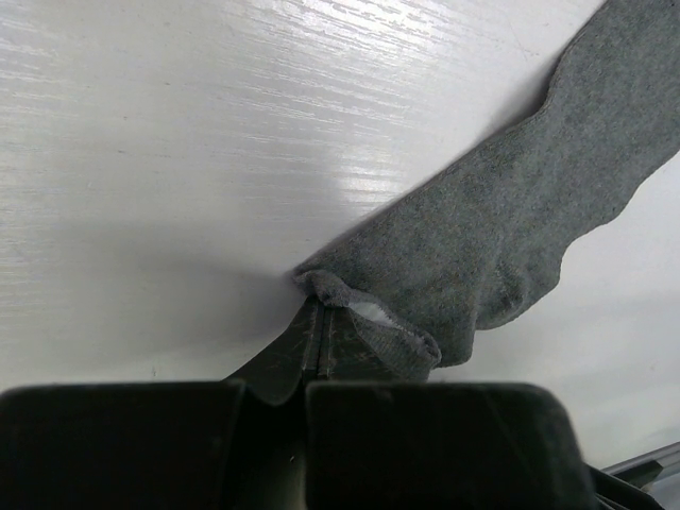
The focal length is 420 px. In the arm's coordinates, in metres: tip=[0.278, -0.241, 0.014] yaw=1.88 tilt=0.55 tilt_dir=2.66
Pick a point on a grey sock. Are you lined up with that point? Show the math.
Grey sock: at (465, 252)
Where the gripper would land: (322, 300)
Gap right in the picture ≈ 0.059 m
Gap up in the picture ≈ 0.011 m
Picture right, in the arm's axes = (cos(yaw), sin(yaw)) = (cos(1.88), sin(1.88)) = (-0.304, 0.953)
Picture up, in the arm's axes = (-sin(yaw), cos(yaw)) = (-0.953, -0.304)
Move = gap right × picture right + gap up × picture up = 0.059 × (-0.304, 0.953) + 0.011 × (-0.953, -0.304) = (-0.028, 0.053) m
Target = tip + move = (0.278, -0.241) + (-0.028, 0.053) = (0.250, -0.188) m
Distance to move = √((-0.028)² + 0.053²) = 0.060 m
Lined up (within 0.02 m)? 0.060 ≥ 0.02, so no
